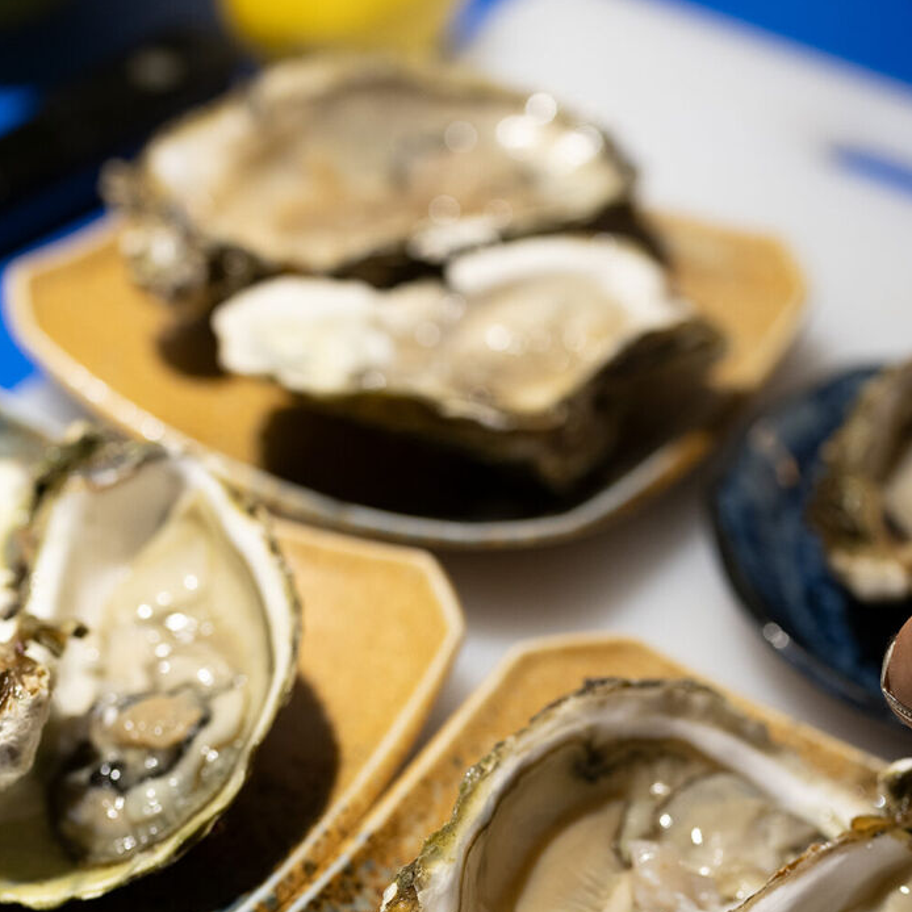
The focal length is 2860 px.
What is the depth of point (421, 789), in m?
0.590
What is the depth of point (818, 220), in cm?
78.1
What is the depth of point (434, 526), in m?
0.650
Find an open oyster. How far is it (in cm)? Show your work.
Pixel: (356, 172)
Edges: (111, 201), (611, 145)
Size in pixels = √((611 - 111)² + (201 - 145)²) = 503 px
Real size ≈ 12.6 cm
Distance from the camera = focal length · real size / size in pixels = 2860 · 12.6 / 503 = 71.6 cm
